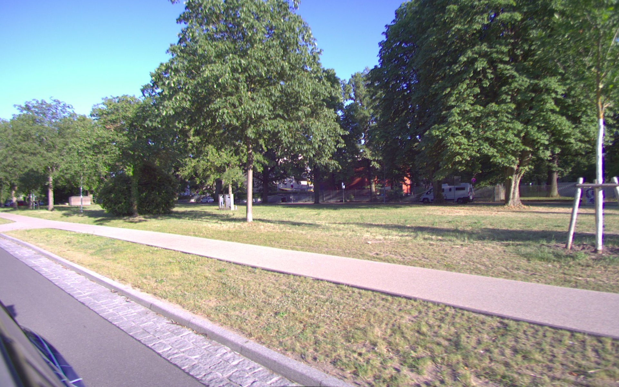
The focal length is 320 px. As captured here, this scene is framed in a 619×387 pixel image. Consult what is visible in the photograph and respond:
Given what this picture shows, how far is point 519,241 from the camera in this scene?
24.9ft

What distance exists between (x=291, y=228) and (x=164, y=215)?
13.4 metres

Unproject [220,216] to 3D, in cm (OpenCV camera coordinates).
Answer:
(-531, 149, 2029)

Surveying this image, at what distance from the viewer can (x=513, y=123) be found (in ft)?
53.7

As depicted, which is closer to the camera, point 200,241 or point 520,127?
point 200,241

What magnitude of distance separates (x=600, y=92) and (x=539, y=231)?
4.93 meters

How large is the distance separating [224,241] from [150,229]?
5494 millimetres

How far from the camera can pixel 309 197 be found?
7312 cm

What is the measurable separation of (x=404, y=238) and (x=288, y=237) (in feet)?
10.5

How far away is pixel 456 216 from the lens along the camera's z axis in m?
15.0

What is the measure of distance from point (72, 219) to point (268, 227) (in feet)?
59.2

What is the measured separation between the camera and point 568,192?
136 ft

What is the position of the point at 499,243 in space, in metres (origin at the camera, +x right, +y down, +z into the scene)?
(4.32, 1.10, 7.15)

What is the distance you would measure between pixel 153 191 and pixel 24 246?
1143 centimetres

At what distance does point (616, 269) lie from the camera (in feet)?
16.0

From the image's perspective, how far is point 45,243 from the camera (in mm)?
10471

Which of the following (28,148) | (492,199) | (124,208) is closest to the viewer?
(124,208)

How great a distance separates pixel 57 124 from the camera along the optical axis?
32.9 metres

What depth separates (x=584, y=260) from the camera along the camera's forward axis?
530 cm

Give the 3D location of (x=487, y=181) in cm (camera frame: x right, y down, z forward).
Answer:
(2228, -129, 3916)

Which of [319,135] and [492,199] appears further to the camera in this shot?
[492,199]

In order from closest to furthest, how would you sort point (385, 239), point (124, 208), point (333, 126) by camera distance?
point (385, 239), point (333, 126), point (124, 208)

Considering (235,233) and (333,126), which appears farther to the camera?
(333,126)
